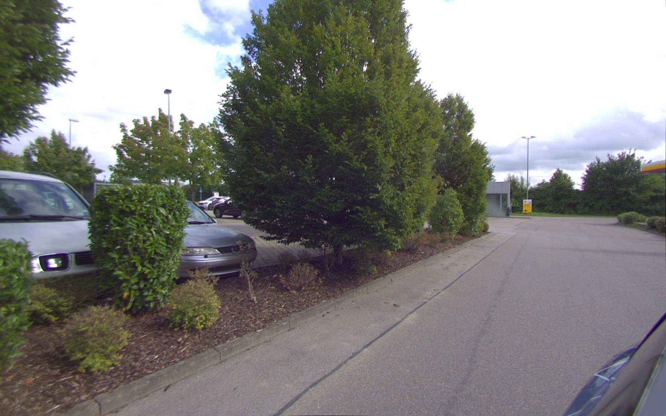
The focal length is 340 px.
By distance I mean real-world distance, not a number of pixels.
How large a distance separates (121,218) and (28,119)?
1.33 m

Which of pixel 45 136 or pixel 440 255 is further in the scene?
pixel 45 136

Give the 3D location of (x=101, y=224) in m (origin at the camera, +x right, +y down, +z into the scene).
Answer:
(-2.43, 0.21, 3.69)

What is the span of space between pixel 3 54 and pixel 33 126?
2.87ft

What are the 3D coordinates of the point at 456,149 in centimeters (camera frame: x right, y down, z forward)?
(496, -204, 1338)

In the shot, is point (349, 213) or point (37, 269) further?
point (349, 213)

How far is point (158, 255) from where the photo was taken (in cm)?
380

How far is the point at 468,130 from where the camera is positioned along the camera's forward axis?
14532 mm

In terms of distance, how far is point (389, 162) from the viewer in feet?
16.7

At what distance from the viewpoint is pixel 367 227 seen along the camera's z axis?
566cm

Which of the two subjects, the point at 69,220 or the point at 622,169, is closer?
the point at 69,220

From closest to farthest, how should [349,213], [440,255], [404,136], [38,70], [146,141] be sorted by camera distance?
[38,70], [404,136], [349,213], [440,255], [146,141]

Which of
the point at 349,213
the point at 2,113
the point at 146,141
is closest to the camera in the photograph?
the point at 2,113

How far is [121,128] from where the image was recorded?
23.1 m

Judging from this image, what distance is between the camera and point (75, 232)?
13.3 feet

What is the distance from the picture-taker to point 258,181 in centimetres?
529

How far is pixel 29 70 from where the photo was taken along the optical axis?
111 inches

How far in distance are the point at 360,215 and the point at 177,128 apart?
62.5 ft

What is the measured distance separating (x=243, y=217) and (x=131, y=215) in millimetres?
3008

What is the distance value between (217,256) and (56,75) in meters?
3.10

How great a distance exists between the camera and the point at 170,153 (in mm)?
20388

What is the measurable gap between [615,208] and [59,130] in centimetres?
7380

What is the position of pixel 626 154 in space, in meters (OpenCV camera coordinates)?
(45.62, -7.24, 52.66)
